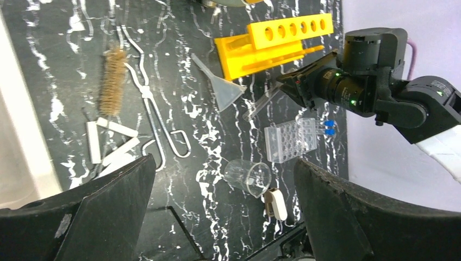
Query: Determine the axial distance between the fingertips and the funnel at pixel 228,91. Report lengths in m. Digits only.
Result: 0.257
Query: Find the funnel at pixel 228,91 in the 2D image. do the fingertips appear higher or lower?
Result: lower
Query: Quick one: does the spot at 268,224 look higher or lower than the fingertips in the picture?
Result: lower
